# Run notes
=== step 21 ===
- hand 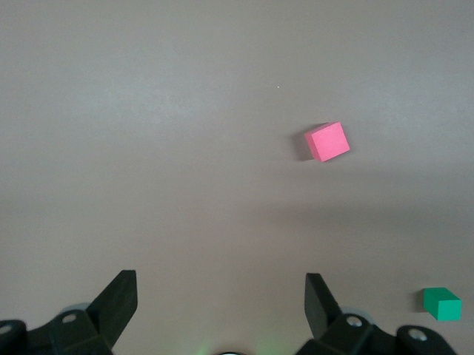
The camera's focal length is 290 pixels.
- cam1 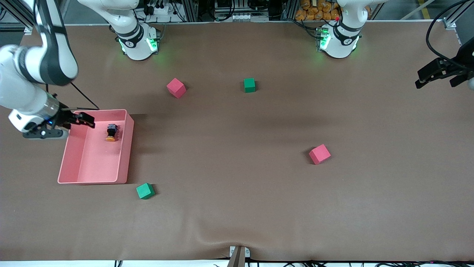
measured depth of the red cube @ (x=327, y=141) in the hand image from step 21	0.555 m
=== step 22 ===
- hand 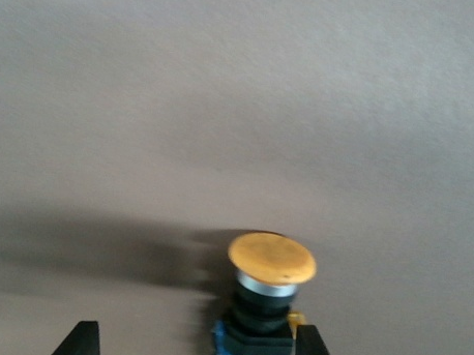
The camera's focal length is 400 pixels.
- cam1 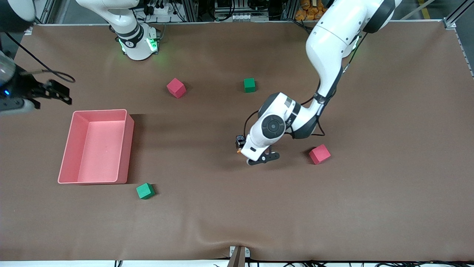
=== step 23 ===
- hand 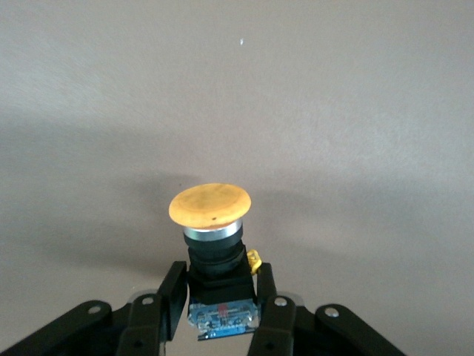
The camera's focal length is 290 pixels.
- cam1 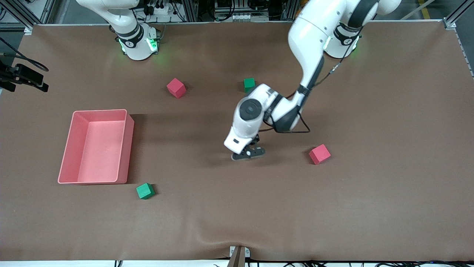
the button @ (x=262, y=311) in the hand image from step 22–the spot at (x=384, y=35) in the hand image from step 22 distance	0.129 m
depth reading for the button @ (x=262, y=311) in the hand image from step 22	0.169 m
